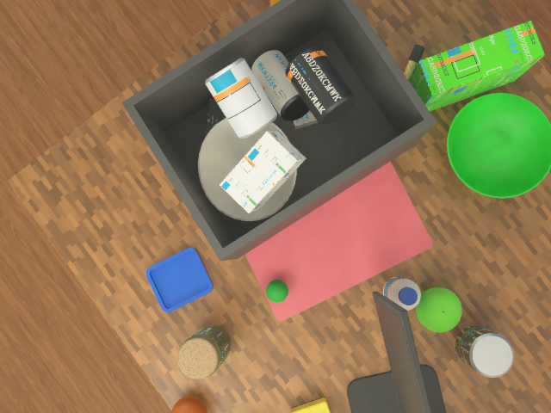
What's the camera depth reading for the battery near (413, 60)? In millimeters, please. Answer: 1148
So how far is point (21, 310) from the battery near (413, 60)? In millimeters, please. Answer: 1527
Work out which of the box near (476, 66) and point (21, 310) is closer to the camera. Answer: box near (476, 66)
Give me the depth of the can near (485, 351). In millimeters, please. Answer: 1015
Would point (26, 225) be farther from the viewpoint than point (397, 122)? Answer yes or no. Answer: yes
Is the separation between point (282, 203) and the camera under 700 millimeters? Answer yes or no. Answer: no
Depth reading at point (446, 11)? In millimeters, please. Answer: 1173
